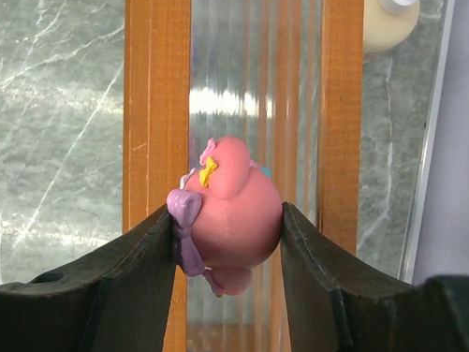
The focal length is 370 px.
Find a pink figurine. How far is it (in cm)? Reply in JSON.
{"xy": [226, 207], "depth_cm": 12.8}
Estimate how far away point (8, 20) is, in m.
0.448
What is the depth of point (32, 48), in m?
0.451
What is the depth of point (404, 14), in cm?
34.6
